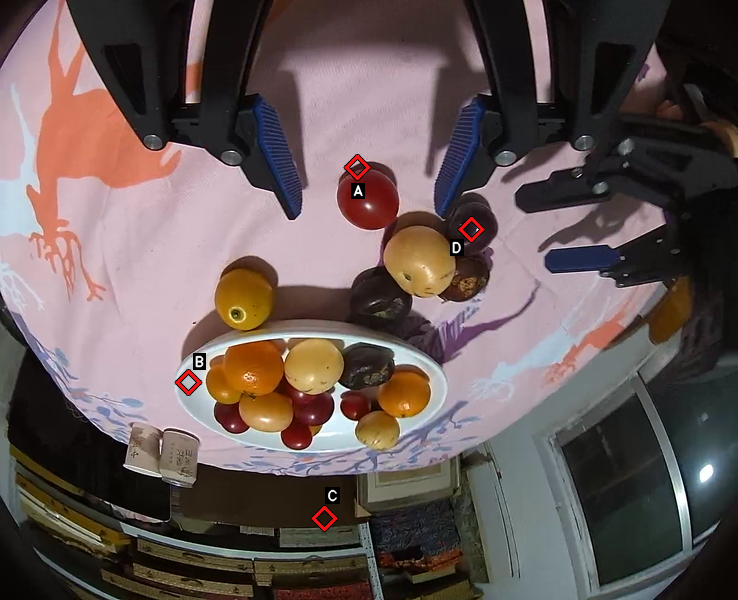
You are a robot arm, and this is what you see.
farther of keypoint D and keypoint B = keypoint B
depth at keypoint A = 0.135 m
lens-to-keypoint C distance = 0.982 m
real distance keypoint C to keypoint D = 1.418 m
